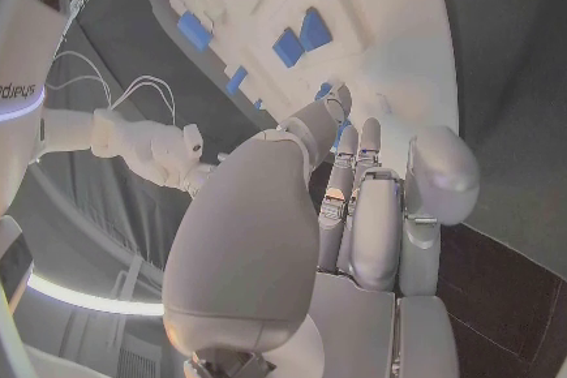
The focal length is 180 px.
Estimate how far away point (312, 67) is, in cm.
16.6
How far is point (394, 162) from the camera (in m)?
0.196
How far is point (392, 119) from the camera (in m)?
0.146
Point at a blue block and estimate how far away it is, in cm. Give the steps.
Position in the image: (288, 47)
Edges: (280, 36), (298, 60)
Size in pixels = sqrt((298 - 280)^2 + (60 - 36)^2) = 30 px
Actual size ≈ 2.2 cm
Distance from the camera = focal length * actual size / size in pixels = 180 * 2.2 / 30 = 13.2 cm
